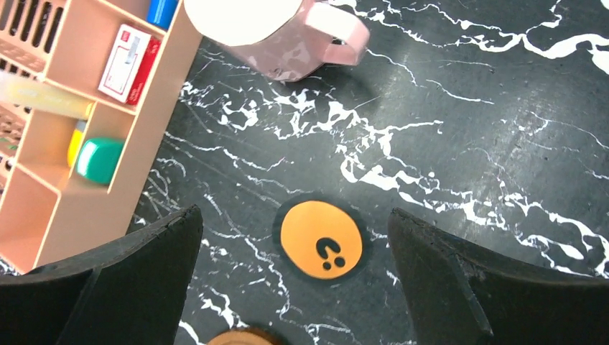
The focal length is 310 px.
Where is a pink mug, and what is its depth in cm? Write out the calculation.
Pixel: (292, 48)
Edges: (213, 40), (368, 40)
Size in pixels = 368 - 213 = 155 px
True size ≈ 9.2 cm
Depth = focal length * true size / size in pixels = 310 * 9.2 / 155 = 18.4 cm
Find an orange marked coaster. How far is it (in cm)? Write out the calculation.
Pixel: (318, 226)
Edges: (275, 220), (363, 252)
Size in pixels = sqrt((363 - 275)^2 + (252 - 220)^2) = 94 px
True size ≈ 8.5 cm
Depth = focal length * true size / size in pixels = 310 * 8.5 / 94 = 28.0 cm
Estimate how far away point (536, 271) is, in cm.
7.5
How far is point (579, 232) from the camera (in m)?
0.223
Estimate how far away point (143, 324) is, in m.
0.094
